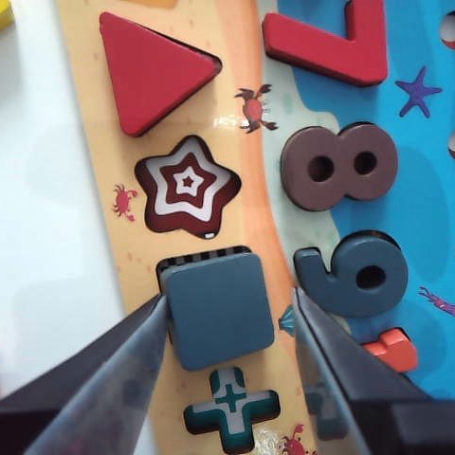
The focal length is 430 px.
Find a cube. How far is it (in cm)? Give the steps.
Location: (222, 307)
Edge pixels: (205, 251), (227, 360)
Apparent span = √((227 - 205)² + (360 - 251)²) = 111 px
Physical span ≈ 3.6 cm
Distance = focal length · physical span / apparent span = 430 · 3.6 / 111 = 13.9 cm
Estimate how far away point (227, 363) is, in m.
0.156
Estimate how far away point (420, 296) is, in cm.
15.7
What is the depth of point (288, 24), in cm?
13.1
